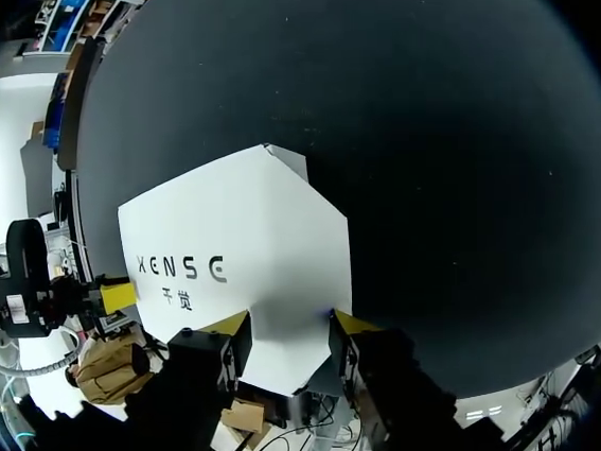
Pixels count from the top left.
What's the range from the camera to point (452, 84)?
about 0.088 m
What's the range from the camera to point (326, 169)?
about 0.127 m
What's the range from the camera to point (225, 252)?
about 0.116 m
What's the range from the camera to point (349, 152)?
about 0.120 m
